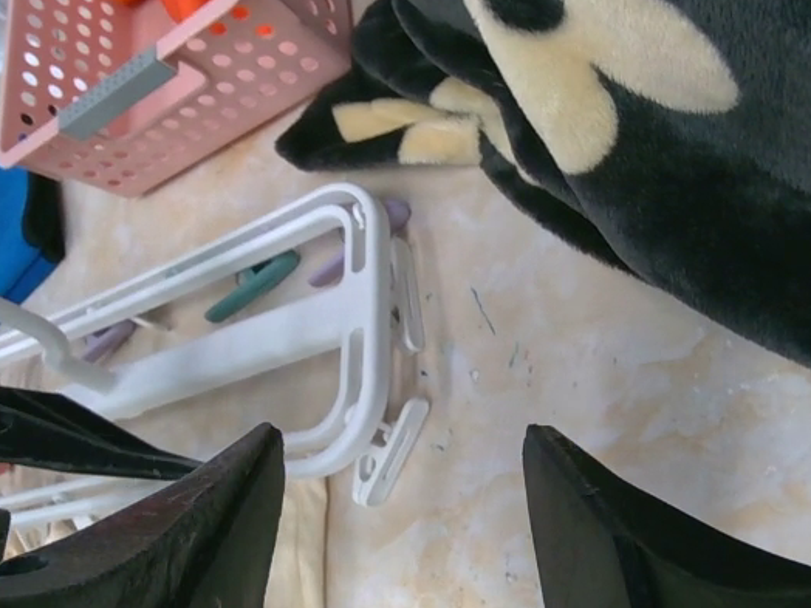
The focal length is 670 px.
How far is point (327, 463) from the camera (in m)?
0.258
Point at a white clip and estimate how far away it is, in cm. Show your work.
Position in the image: (383, 477)
Opposite edges: (359, 504), (411, 400)
Size in the image = sqrt((411 - 359)**2 + (504 - 400)**2) = 116 px
Real size ~ 5.1 cm
Depth = focal length * real size / size in the image = 670 * 5.1 / 116 = 29.5 cm
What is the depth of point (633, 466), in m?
0.246
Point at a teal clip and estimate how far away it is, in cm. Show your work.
Position in the image: (263, 276)
Opposite edges: (206, 314), (296, 253)
Size in the image = sqrt((296 - 206)**2 + (314 - 253)**2) = 109 px
Real size ~ 5.9 cm
Depth = focal length * real size / size in the image = 670 * 5.9 / 109 = 36.3 cm
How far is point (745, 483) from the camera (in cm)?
22.5
